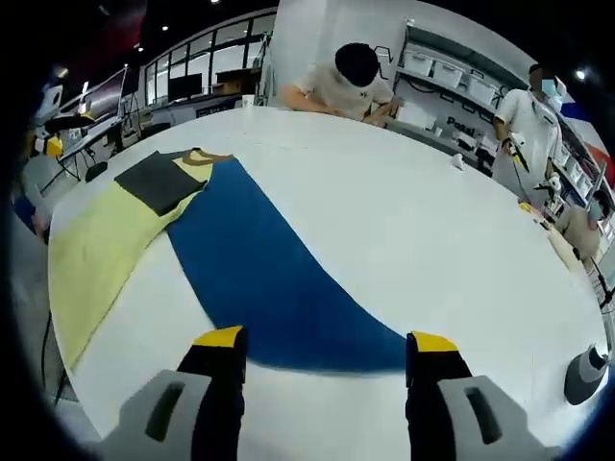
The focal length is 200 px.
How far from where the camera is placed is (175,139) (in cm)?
48.0

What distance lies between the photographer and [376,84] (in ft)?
2.74

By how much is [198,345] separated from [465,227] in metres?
0.40

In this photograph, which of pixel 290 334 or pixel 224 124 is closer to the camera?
pixel 290 334

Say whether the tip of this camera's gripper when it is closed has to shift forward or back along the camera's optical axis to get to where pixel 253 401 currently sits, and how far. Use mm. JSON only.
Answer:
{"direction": "back", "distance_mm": 27}

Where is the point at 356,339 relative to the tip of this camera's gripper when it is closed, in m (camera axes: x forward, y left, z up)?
(0.019, -0.021, -0.024)

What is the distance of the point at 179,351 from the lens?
0.11 m

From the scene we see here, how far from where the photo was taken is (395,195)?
32.8 cm

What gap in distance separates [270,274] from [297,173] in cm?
21.4

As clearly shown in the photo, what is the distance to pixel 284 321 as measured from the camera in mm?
152

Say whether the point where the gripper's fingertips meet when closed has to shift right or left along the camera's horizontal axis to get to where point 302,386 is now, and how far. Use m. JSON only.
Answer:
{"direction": "left", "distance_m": 0.021}

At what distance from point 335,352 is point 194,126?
0.87m

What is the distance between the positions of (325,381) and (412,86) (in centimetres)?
268.2

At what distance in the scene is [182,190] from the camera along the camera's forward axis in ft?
0.86

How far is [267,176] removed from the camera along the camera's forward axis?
32.0cm

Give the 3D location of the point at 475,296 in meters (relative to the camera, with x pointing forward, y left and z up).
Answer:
(0.185, -0.192, -0.068)

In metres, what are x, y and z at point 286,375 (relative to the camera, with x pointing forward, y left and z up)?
(0.120, 0.021, -0.095)

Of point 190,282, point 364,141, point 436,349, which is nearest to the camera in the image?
point 436,349

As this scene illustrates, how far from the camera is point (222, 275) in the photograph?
0.572 feet

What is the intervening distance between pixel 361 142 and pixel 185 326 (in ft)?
2.01

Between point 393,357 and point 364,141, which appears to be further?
point 364,141

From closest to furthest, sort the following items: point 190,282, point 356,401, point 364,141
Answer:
point 356,401, point 190,282, point 364,141

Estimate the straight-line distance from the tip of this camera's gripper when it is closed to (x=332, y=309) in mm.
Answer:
37

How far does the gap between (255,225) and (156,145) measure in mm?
580

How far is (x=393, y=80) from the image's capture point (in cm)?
172.7

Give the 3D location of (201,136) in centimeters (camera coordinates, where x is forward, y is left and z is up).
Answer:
(48.7, 35.2, 31.6)

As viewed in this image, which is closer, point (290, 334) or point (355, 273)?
point (290, 334)
